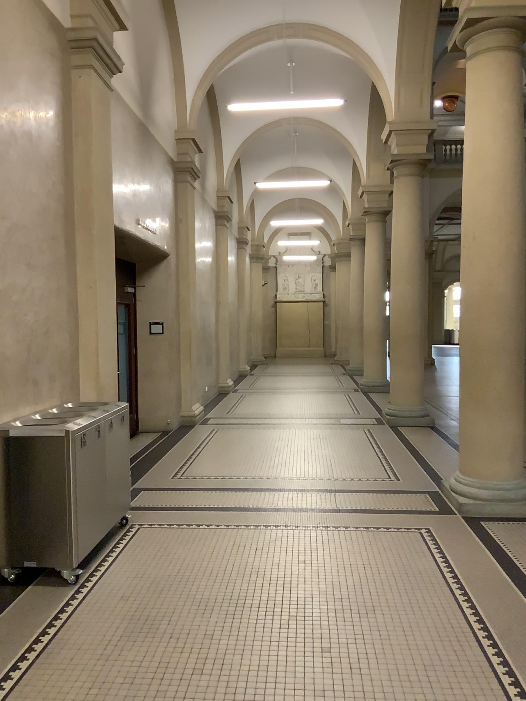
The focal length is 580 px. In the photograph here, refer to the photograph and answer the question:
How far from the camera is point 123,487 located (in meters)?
4.51

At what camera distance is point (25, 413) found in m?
4.24

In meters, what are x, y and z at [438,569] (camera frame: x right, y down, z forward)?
(1.15, 1.47, 3.79)

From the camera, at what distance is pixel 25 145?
4172 mm

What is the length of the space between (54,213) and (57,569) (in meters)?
2.80

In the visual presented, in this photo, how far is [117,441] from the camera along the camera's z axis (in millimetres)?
4387

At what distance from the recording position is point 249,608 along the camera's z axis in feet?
11.0

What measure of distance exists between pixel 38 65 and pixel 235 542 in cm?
387

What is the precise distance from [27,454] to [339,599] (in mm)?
2131

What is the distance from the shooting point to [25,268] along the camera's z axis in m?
4.24

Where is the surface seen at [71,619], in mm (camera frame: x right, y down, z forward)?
(-1064, 1541, 3252)

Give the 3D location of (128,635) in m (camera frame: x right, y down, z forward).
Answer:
(-0.70, 1.54, 3.07)

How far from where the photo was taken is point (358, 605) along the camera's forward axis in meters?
3.36

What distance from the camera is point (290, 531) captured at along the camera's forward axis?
4.52 meters

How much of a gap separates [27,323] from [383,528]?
3116 mm

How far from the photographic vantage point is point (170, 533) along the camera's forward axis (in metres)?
4.49
